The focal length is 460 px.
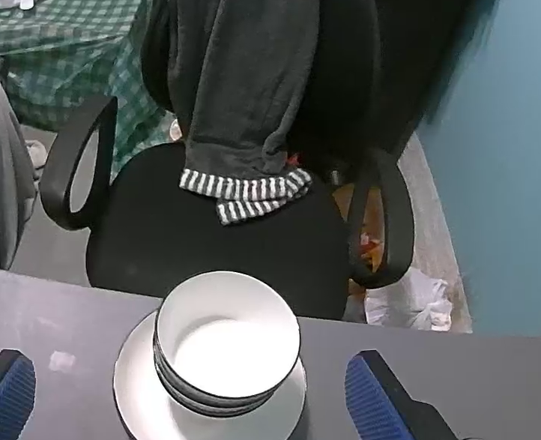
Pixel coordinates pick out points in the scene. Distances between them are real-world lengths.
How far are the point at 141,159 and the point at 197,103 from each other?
16.3cm

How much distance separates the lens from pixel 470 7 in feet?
3.286

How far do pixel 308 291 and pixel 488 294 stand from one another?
40.6 cm

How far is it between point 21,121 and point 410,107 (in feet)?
4.366

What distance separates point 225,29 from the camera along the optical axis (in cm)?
79.3

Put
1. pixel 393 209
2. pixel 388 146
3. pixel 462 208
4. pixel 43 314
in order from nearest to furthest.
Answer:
pixel 43 314 < pixel 393 209 < pixel 462 208 < pixel 388 146

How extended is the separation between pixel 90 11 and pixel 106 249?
1.110 metres

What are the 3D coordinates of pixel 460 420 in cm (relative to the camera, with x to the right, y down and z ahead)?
(23.7, 23.3, 48.5)

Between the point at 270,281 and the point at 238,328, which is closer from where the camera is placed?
the point at 238,328

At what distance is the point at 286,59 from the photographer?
32.96 inches

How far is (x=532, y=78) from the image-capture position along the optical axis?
79.0cm

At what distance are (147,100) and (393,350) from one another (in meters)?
1.299

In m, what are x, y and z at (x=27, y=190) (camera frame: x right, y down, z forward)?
(-0.742, -0.094, 1.276)

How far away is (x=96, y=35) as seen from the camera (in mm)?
1360

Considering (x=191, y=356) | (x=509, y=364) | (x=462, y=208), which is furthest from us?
(x=462, y=208)

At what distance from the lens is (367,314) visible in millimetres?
1013

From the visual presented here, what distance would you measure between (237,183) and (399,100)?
0.581m

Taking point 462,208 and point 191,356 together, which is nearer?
point 191,356

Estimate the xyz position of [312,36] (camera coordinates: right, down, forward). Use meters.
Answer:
(0.086, -0.338, 0.809)

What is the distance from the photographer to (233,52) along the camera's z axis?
824mm

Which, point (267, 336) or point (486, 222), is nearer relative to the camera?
point (267, 336)

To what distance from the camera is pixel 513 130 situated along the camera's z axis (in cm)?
85.7

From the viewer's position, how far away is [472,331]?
92.7 centimetres
